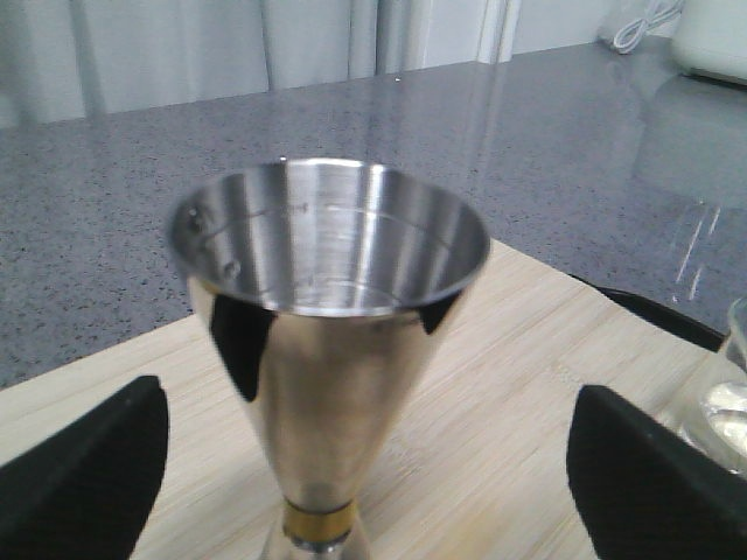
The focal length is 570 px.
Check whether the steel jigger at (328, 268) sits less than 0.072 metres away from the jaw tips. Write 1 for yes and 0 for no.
1

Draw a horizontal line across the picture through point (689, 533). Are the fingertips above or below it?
above

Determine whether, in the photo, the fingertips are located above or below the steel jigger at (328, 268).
below

